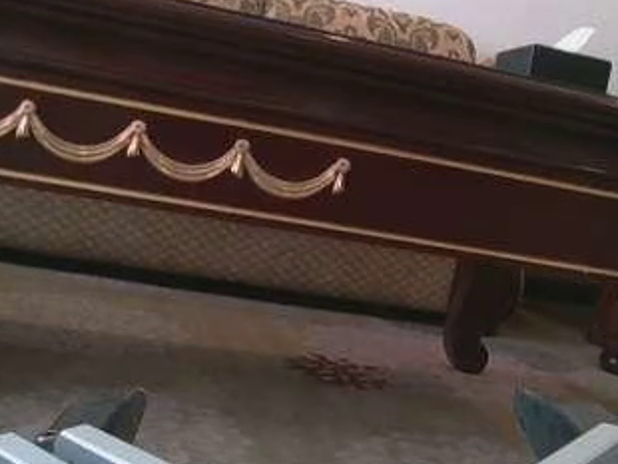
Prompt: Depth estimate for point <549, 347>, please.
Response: Somewhere near 213.5 cm.

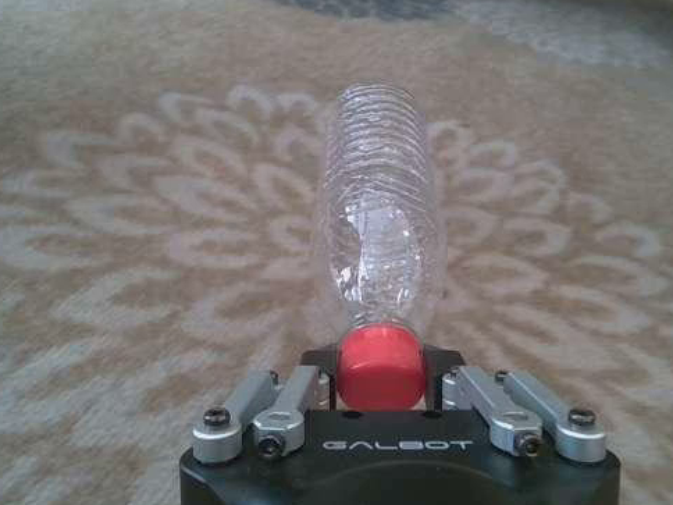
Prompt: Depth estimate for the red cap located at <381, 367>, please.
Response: Somewhere near 18.3 cm.

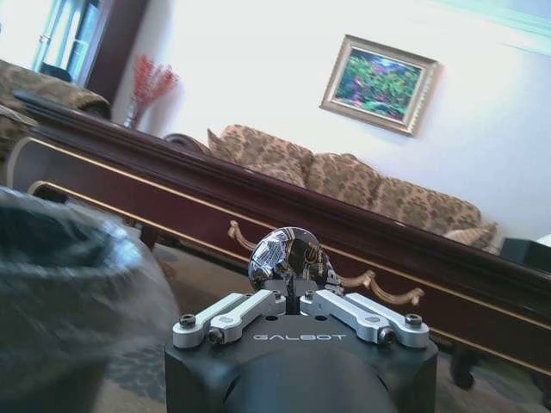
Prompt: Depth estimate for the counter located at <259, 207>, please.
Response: Somewhere near 78.2 cm.

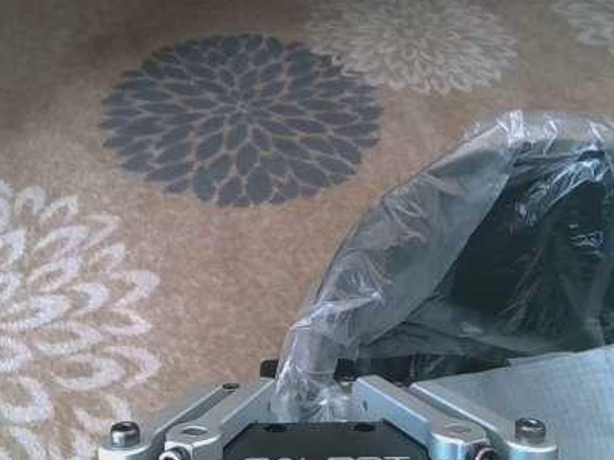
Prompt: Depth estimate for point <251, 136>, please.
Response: Somewhere near 78.2 cm.

